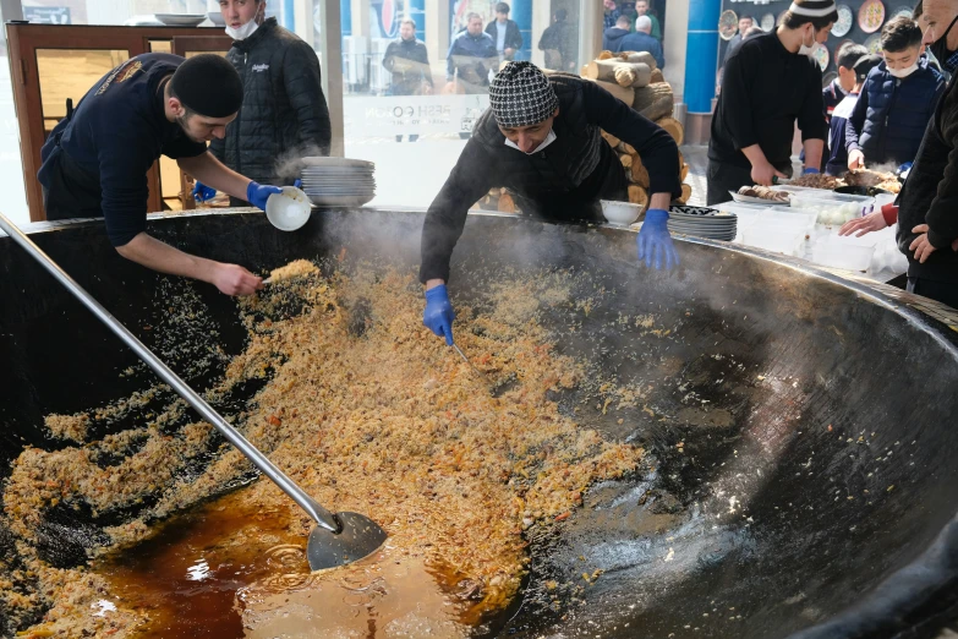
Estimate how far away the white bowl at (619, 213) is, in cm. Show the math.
Endpoints: (600, 206), (643, 210)
Real size ≈ 15.0 cm
Size in the image = sqrt((643 - 600)^2 + (210 - 206)^2) = 43 px
Focal length ≈ 740 px
Depth = focal length * real size / size in the image = 740 * 15.0 / 43 = 258.1 cm
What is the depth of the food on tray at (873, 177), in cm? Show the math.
Endpoints: (843, 177), (897, 179)
Real size ≈ 30.6 cm
Size in the image = sqrt((897 - 843)^2 + (179 - 177)^2) = 54 px
Depth = focal length * real size / size in the image = 740 * 30.6 / 54 = 419.3 cm
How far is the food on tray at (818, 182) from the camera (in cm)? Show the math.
Endpoints: (791, 179), (842, 184)
Real size ≈ 29.0 cm
Size in the image = sqrt((842 - 791)^2 + (184 - 179)^2) = 51 px
Depth = focal length * real size / size in the image = 740 * 29.0 / 51 = 420.8 cm
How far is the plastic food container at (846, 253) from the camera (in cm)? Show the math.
Endpoints: (812, 247), (872, 257)
Real size ≈ 22.0 cm
Size in the image = sqrt((872 - 812)^2 + (257 - 247)^2) = 61 px
Depth = focal length * real size / size in the image = 740 * 22.0 / 61 = 266.9 cm
